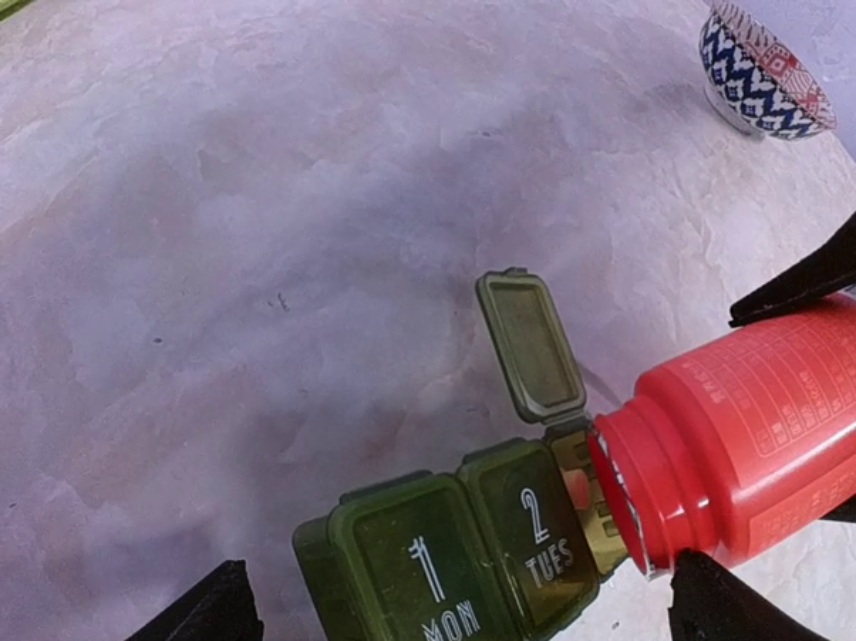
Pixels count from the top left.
Verify: TCP axis passes within 30mm of the red cylindrical bottle at (x=754, y=432). Answer yes or no. No.
Horizontally speaking, is the patterned bowl at (x=762, y=91) right of the tool tip? Answer yes or no. Yes.
how far in front of the tool tip is the patterned bowl at (x=762, y=91), along the approach 207mm.
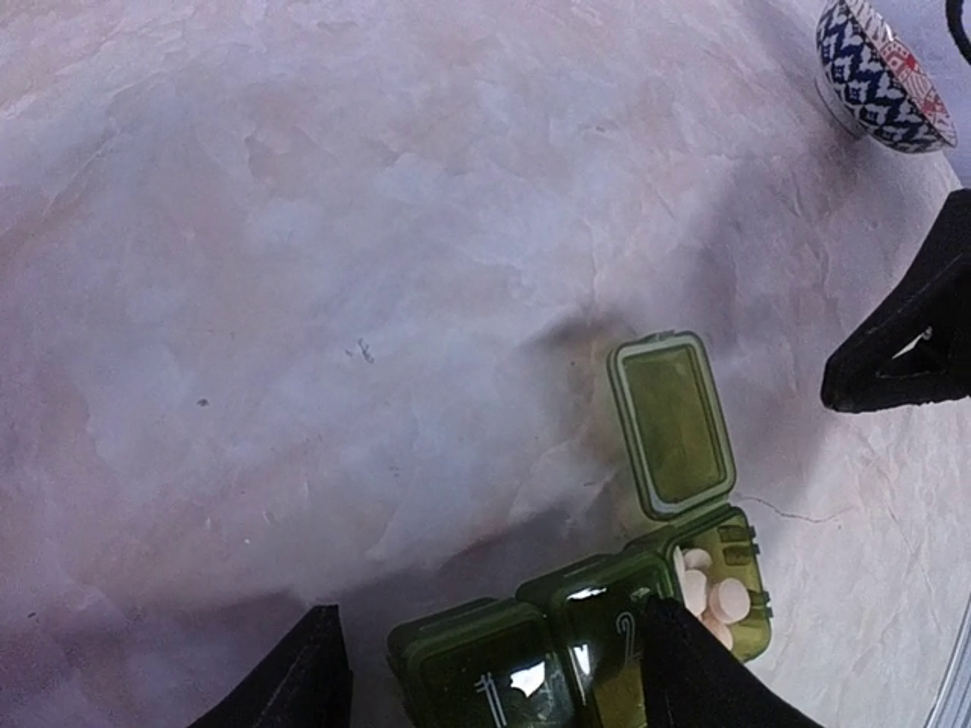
Horizontally speaking, is the patterned bowl at (x=874, y=87) right of the tool tip? Answer yes or no. Yes.
how far in front of the tool tip is the patterned bowl at (x=874, y=87), along the approach 179mm.
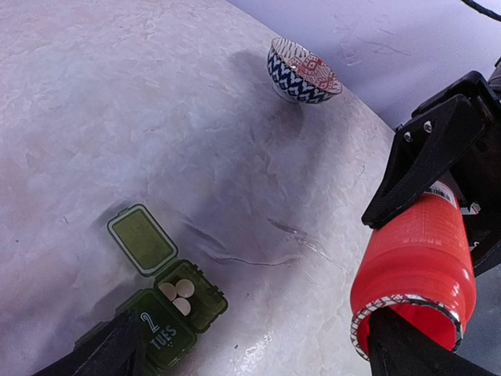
Horizontally speaking, is the patterned bowl at (x=301, y=77) right of the tool tip? Answer yes or no. Yes.
how far in front of the tool tip is the patterned bowl at (x=301, y=77), along the approach 268mm.
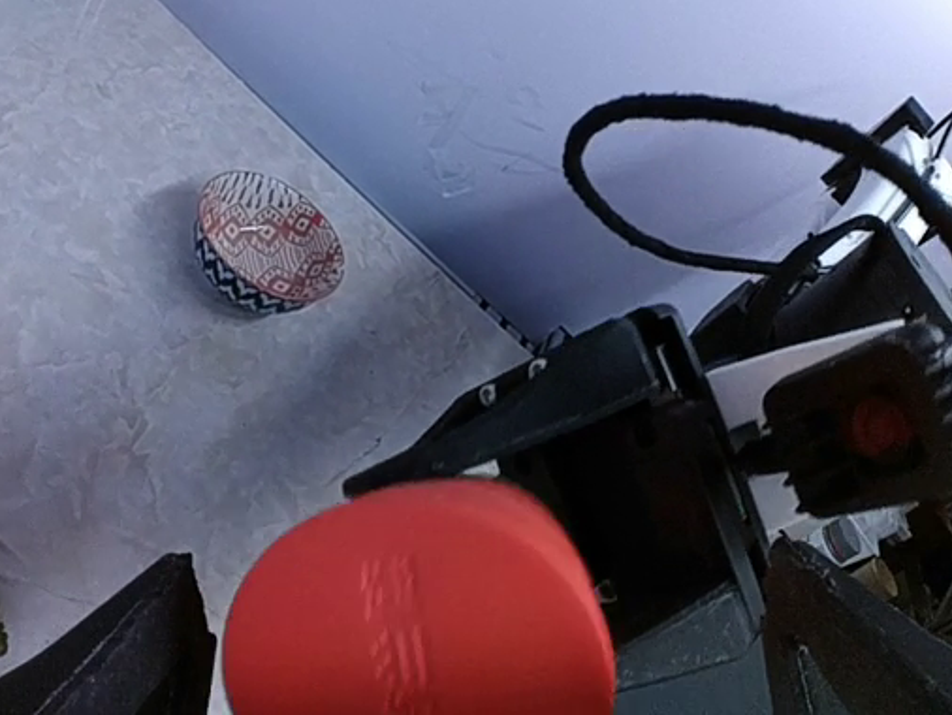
Horizontally speaking, is the patterned bowl at (x=268, y=249) right of the tool tip? Answer yes or no. No.
how far in front of the tool tip is the patterned bowl at (x=268, y=249), along the approach 389mm.
